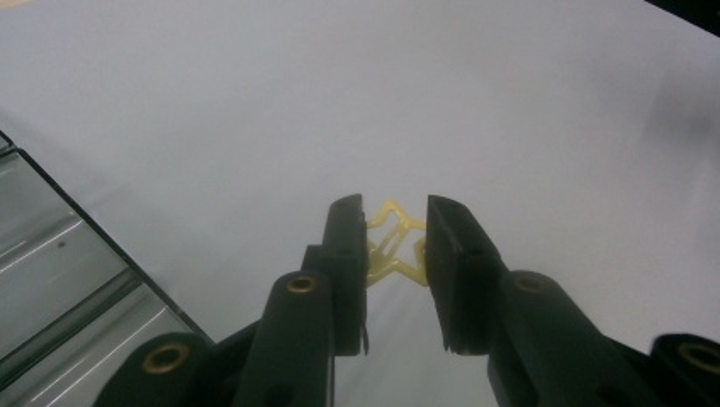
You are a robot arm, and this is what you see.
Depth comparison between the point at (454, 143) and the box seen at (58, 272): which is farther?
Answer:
point at (454, 143)
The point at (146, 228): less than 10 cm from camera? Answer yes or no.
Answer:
no
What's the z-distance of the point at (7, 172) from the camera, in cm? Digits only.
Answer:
14.4
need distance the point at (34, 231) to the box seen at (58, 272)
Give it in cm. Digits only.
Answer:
2.3
